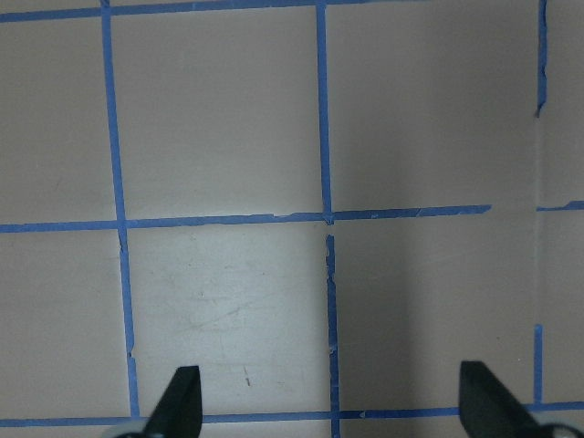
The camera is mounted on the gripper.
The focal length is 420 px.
- Tell me how far into the scene the spot at (29, 161) sits, measured from the camera. Give it in centimeters. Tell me briefly.
- Around 49.2 cm.
- Determine the distance from the spot at (29, 161) to the spot at (286, 351). Give it in centimeters. Tell me briefly.
- The distance is about 37.5 cm.
- In this picture, how far from the camera is the spot at (214, 172) (centimeters)? Tell me briefly.
- That's 49.0 cm.
- Camera-to-spot at (234, 385) range (centimeters)? Tell me briefly.
- Somewhere near 51.1 cm.
- Judging from the image, how far is the spot at (528, 346) from the spot at (505, 333) (centimeters)? Tell me briefly.
- They're about 3.3 cm apart.
- Distance from the spot at (214, 172) to the spot at (234, 385) (centimeters)? Tell me briefly.
- It comes to 25.6 cm.
